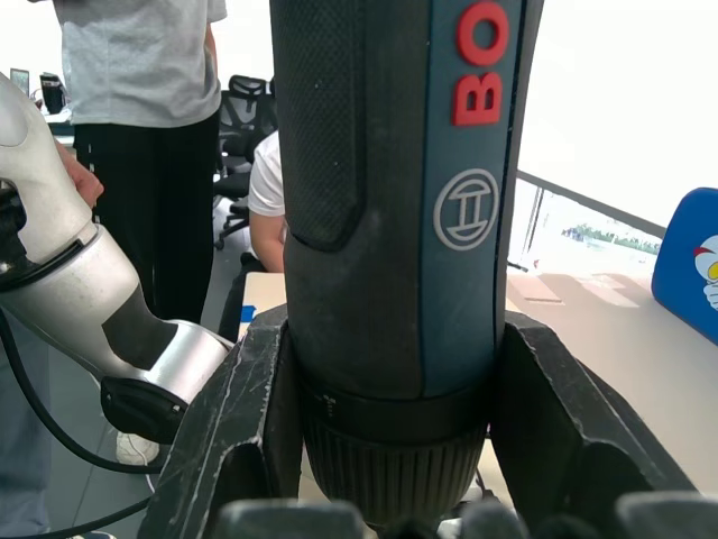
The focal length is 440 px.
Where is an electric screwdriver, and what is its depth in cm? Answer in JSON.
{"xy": [402, 92], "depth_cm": 5.4}
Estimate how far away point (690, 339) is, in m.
0.590
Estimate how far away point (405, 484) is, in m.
0.077
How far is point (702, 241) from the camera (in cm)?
62.1
